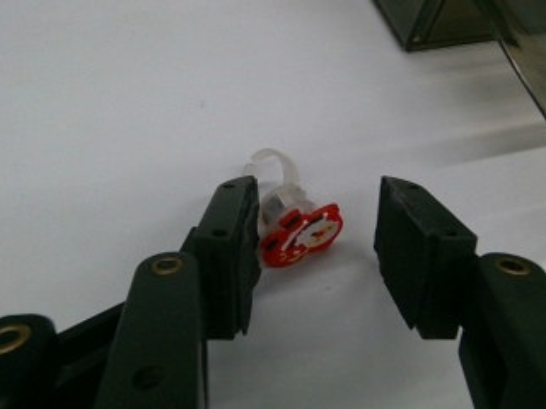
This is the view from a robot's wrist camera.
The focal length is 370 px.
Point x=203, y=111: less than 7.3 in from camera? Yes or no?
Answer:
Yes.
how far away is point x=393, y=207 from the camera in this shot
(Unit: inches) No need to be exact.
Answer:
3 in.
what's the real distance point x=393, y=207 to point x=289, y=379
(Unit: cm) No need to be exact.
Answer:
5 cm.
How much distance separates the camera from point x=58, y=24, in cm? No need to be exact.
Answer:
16 cm.
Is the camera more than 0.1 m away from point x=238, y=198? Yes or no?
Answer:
No.
